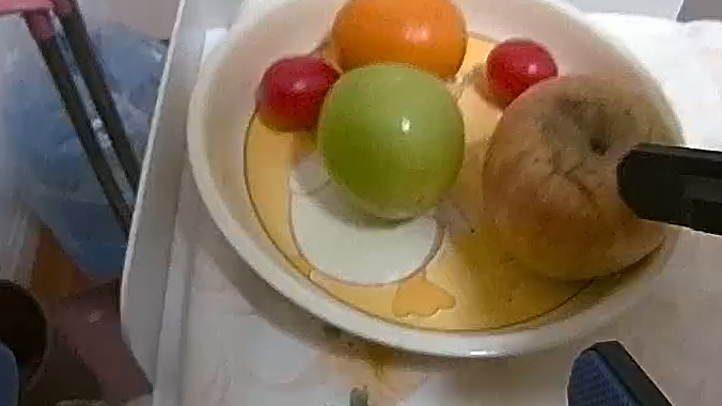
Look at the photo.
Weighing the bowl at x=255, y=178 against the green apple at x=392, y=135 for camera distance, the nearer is the green apple.
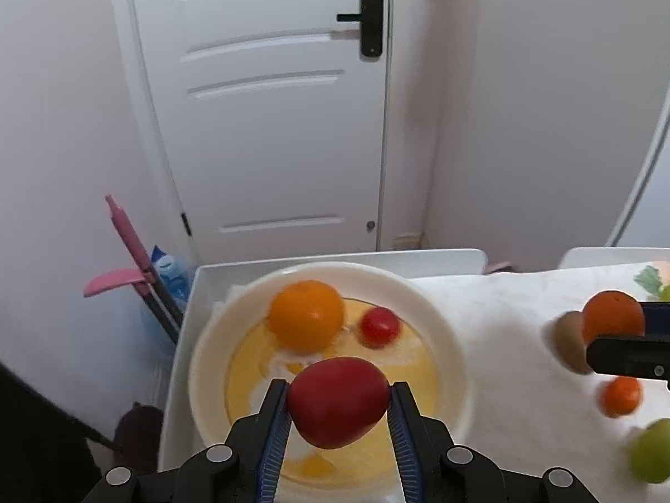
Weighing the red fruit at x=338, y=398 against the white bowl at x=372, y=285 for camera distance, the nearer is the red fruit.
